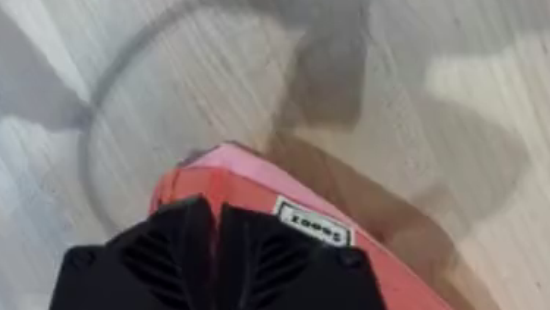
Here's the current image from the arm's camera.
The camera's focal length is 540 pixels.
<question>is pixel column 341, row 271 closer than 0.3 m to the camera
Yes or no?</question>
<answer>Yes</answer>
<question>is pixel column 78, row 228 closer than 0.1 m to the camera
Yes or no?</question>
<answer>No</answer>
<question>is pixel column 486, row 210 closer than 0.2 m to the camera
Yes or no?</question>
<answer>No</answer>
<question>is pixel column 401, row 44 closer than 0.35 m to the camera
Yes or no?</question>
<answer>Yes</answer>
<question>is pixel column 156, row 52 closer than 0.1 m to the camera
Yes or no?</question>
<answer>No</answer>
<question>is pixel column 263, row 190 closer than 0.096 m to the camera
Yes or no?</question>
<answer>No</answer>
